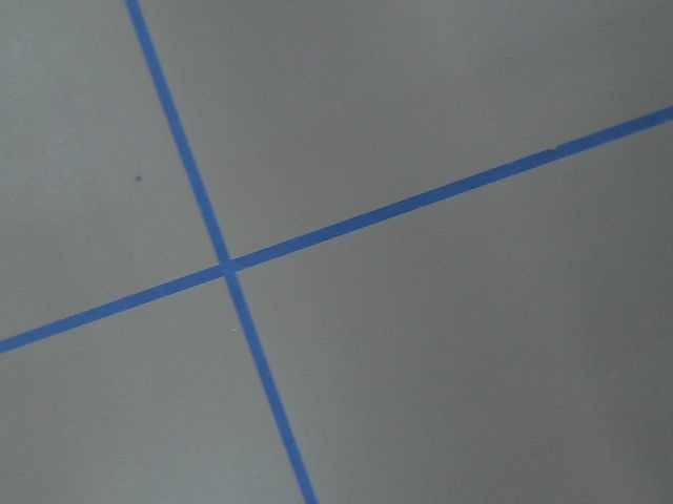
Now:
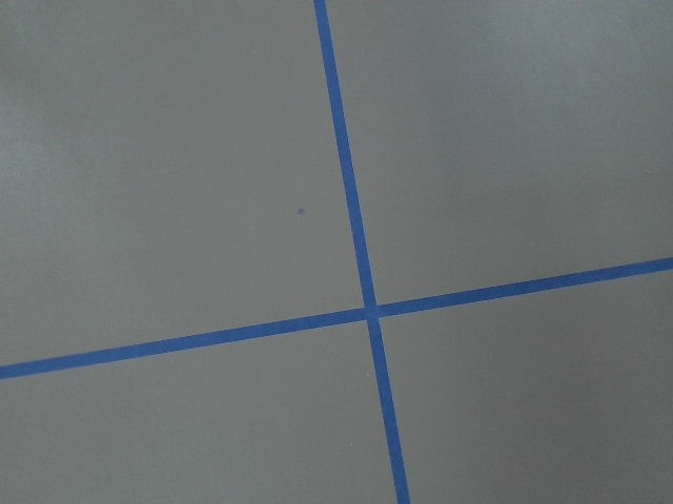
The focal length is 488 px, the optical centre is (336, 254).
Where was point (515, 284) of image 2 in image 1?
[372, 212]
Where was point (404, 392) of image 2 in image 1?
[273, 340]
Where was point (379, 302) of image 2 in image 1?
[233, 257]
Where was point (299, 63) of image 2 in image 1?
[105, 21]
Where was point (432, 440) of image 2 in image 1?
[309, 382]
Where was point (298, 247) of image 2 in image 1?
[142, 216]
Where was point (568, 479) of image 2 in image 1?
[454, 401]
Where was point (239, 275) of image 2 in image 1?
[92, 254]
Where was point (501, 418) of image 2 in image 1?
[375, 351]
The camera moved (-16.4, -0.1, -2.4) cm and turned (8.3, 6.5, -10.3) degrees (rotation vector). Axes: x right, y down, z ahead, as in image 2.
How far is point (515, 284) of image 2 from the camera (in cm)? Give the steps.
Same point in image 1: (372, 212)
Lens distortion: small
Without the rotation = (372, 212) rotated by (-8.3, -6.5, 10.3) degrees = (317, 285)
Disparity in x = 317 - 515 = -198 px
Pixels from centre = 317 - 336 = -19 px
Depth = (focal length * move right - pixels from centre * move ahead) / disparity = (488 * (-16.4) - (-19) * (-2.4)) / (-198) = (-8003.2 - 45.6) / (-198) = -8048.8 / (-198) = 40.7 cm
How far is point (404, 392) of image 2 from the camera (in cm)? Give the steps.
Same point in image 1: (273, 340)
Lens distortion: small
Without the rotation = (273, 340) rotated by (-8.3, -6.5, 10.3) degrees = (191, 399)
Disparity in x = 191 - 404 = -213 px
Pixels from centre = 191 - 336 = -145 px
Depth = (focal length * move right - pixels from centre * move ahead) / disparity = (488 * (-16.4) - (-145) * (-2.4)) / (-213) = (-8003.2 - 348) / (-213) = -8351.2 / (-213) = 39.2 cm
